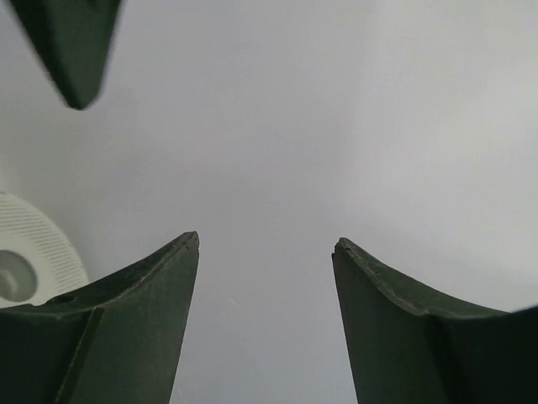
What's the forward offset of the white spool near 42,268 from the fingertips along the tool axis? 8.1 cm
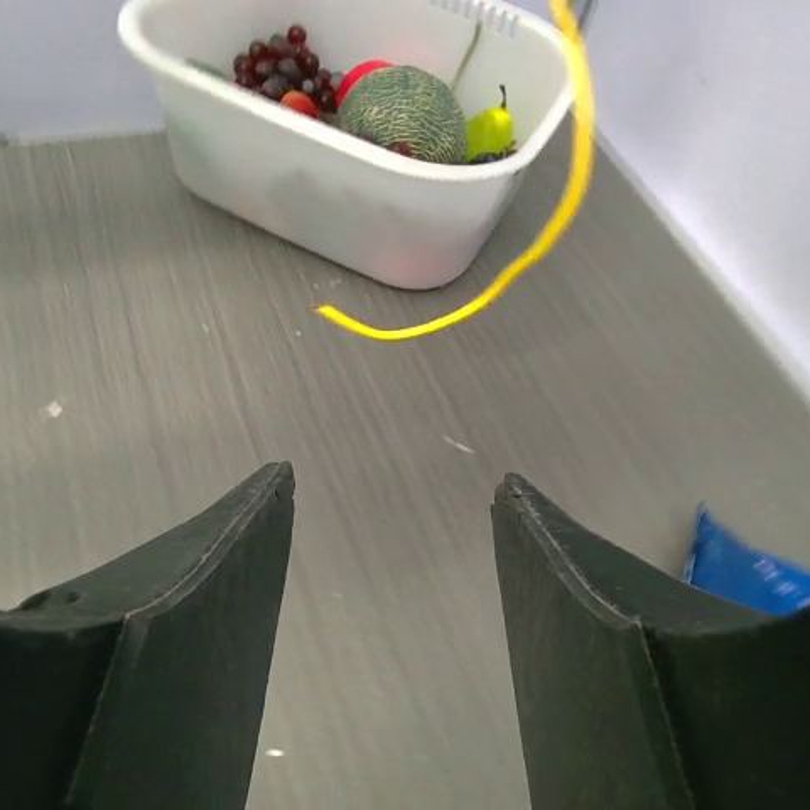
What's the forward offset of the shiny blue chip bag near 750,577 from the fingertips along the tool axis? 11.4 cm
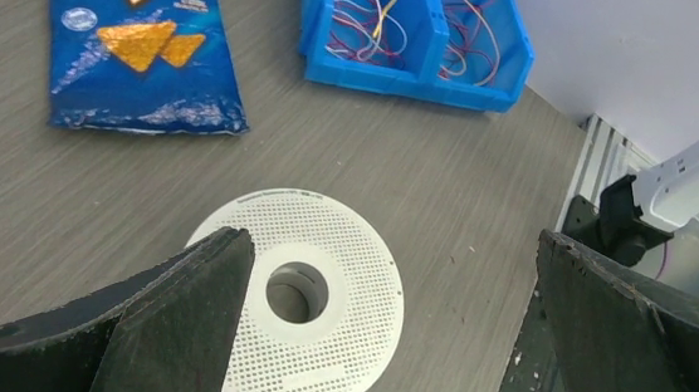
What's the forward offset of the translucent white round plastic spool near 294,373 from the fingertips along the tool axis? 4.9 cm
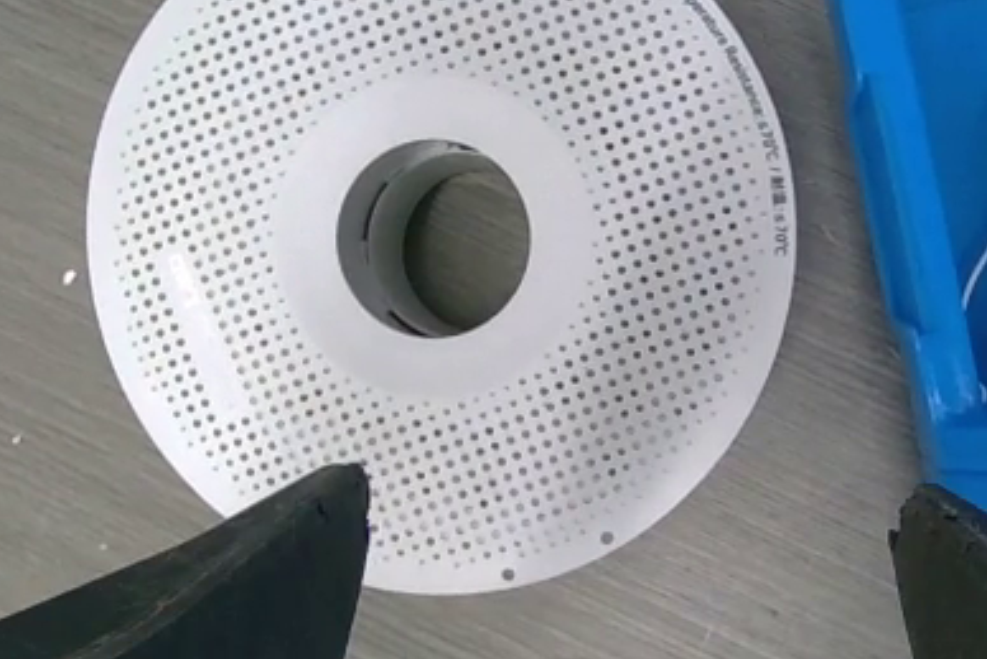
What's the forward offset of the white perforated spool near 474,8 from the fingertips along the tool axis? 16.7 cm
